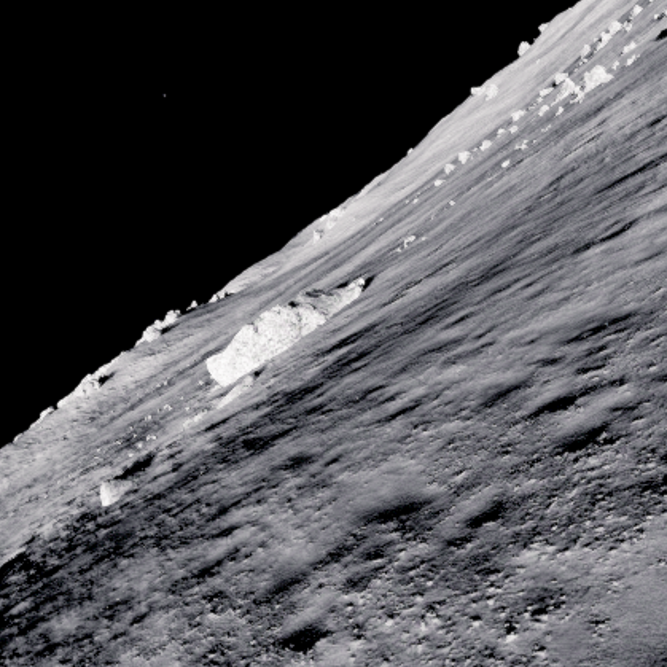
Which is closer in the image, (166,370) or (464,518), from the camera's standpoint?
(464,518)

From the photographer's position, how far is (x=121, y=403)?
65.7 m

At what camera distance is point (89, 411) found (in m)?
72.7

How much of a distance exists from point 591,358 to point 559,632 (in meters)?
4.38

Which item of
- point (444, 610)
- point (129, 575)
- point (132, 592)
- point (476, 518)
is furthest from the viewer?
point (129, 575)

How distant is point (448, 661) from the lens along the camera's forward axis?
151 inches

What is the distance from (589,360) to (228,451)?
10131 millimetres

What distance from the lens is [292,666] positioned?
15.5 ft

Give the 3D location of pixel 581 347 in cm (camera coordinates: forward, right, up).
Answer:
(762, 348, -26)

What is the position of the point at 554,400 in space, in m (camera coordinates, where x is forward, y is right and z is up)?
(6.71, 2.78, -0.89)

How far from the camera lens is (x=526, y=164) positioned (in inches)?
1228

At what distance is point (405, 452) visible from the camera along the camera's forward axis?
25.3 feet

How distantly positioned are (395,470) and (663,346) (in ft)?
11.8

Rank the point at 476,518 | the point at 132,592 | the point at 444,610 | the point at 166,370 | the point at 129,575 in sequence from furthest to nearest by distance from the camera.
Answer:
the point at 166,370 > the point at 129,575 > the point at 132,592 > the point at 476,518 > the point at 444,610

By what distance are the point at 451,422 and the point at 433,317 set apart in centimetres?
681

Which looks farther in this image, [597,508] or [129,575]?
[129,575]

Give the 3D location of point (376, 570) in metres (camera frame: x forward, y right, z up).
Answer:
(5.43, 0.46, -2.64)

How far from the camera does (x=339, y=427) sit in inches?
415

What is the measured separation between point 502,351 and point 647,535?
17.8 ft

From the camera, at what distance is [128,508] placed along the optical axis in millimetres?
15330

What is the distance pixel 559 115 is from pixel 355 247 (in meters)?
22.9

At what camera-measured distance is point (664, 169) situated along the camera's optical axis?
13.4 meters

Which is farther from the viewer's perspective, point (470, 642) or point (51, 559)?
point (51, 559)
